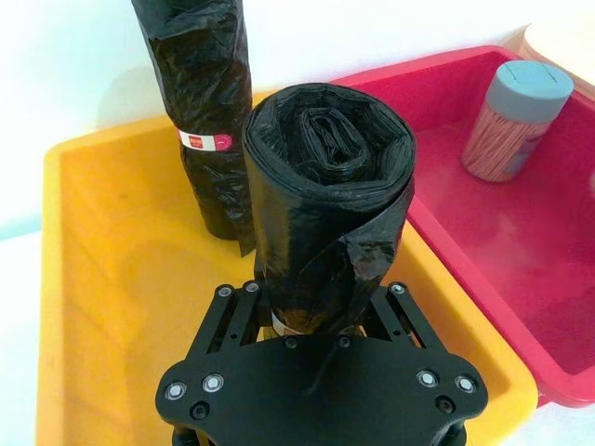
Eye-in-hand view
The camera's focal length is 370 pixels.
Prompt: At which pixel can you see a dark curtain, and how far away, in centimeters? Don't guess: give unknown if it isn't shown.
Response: unknown

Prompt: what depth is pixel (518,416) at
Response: 12.6 cm

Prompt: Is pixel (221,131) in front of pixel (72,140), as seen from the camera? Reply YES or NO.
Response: YES

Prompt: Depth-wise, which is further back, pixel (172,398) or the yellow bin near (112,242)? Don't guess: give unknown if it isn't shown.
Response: the yellow bin near (112,242)

